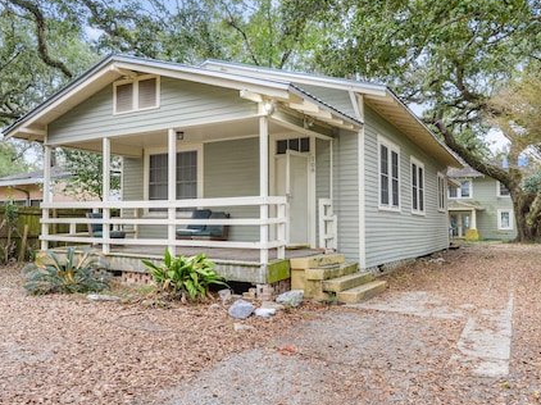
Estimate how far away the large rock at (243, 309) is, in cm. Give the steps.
Edges: (228, 309), (255, 309)
Actual span ≈ 35.4 cm
Span in the image = 255 − 228 = 27 px
Focal length ≈ 430 px
Distance from the camera = focal length × actual span / span in the image = 430 × 35.4 / 27 = 563.8 cm
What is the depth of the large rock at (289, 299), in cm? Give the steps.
Edges: (276, 298), (303, 298)
Actual span ≈ 38.4 cm
Span in the image = 303 − 276 = 27 px
Distance from the camera = focal length × actual span / span in the image = 430 × 38.4 / 27 = 611.6 cm
